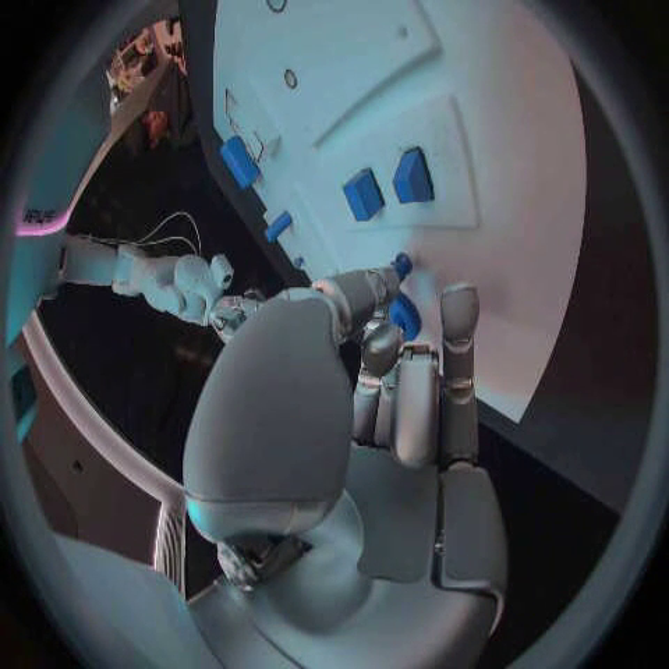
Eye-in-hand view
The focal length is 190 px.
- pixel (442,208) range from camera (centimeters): 8.2
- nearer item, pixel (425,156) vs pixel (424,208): pixel (425,156)
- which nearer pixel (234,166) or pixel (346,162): pixel (346,162)
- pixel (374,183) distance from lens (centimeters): 10.2
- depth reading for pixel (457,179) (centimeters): 6.6
